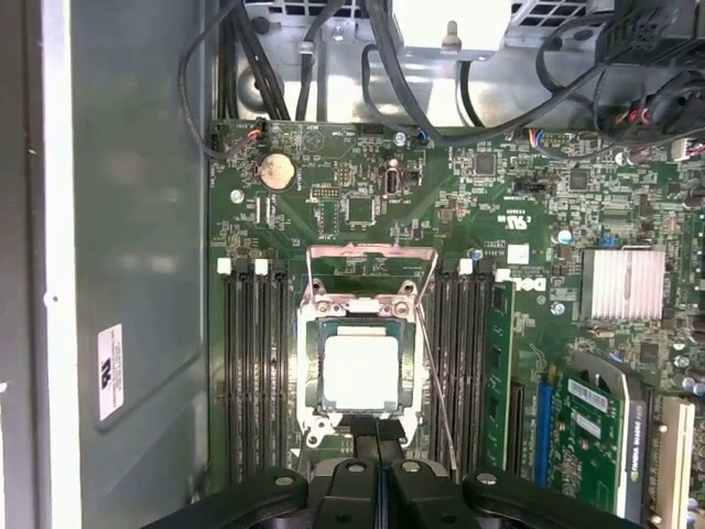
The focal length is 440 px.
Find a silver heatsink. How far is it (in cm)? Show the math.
Pixel: (622, 280)
Opposite edges: (583, 284), (663, 284)
Apparent span = 663 − 583 = 80 px
Actual span ≈ 4.9 cm
Distance from the camera = focal length × actual span ÷ apparent span = 440 × 4.9 ÷ 80 = 26.9 cm
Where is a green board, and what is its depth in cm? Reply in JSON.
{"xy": [498, 198], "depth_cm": 26.4}
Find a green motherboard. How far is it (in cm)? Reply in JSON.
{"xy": [530, 230], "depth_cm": 26.6}
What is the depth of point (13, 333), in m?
0.108
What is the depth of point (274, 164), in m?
0.251
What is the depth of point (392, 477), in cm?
11.0
